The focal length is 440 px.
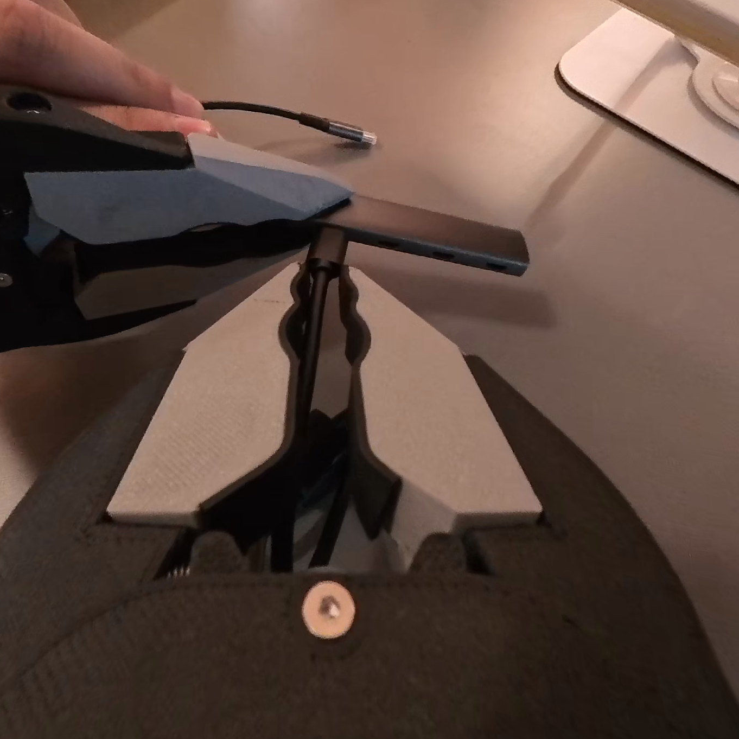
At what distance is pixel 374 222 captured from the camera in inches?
6.10

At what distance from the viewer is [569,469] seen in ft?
0.253

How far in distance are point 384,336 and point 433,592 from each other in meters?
0.056

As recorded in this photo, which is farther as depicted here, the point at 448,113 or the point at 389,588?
the point at 448,113

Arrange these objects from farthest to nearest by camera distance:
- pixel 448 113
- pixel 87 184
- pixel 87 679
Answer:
pixel 448 113 > pixel 87 184 > pixel 87 679

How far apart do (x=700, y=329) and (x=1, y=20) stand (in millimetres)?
293

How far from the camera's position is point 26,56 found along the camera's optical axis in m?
0.092

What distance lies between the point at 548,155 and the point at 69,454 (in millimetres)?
284

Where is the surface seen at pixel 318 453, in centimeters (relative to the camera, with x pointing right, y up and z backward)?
(-2.2, -3.2, -18.0)

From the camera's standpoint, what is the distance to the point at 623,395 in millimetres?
211

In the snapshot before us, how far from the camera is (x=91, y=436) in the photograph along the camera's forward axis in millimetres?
73

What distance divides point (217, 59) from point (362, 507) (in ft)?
0.980

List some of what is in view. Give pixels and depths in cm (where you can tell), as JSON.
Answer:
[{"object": "loose plug", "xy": [350, 134], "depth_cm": 23.3}, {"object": "hub", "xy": [431, 229], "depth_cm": 16.2}, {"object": "table", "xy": [369, 43], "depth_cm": 27.6}, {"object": "usb-c cable", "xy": [317, 324]}]

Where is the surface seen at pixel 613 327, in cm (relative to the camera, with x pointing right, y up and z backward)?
(11.6, 2.3, -22.3)

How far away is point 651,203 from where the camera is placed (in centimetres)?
25.7

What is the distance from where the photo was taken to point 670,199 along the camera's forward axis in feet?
0.852

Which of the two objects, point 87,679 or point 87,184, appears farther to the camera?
point 87,184

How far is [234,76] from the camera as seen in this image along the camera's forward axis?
248 millimetres
